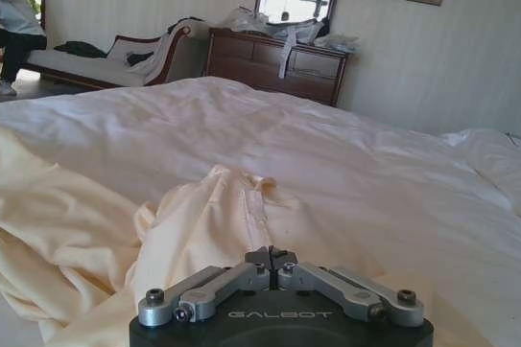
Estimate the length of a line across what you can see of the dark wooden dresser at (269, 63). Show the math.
Actual size ≈ 114.0 cm
Endpoints: (209, 50), (341, 80)
Size in pixels = √((341 - 209)² + (80 - 50)²) = 135 px
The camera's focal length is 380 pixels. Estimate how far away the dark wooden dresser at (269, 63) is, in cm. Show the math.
Distance = focal length × actual size / size in pixels = 380 × 114.0 / 135 = 320.9 cm
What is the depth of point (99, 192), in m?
0.43
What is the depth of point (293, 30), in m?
2.99
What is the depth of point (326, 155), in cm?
82.9
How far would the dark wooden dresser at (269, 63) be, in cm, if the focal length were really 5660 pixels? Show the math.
Distance = focal length × actual size / size in pixels = 5660 × 114.0 / 135 = 4779.6 cm
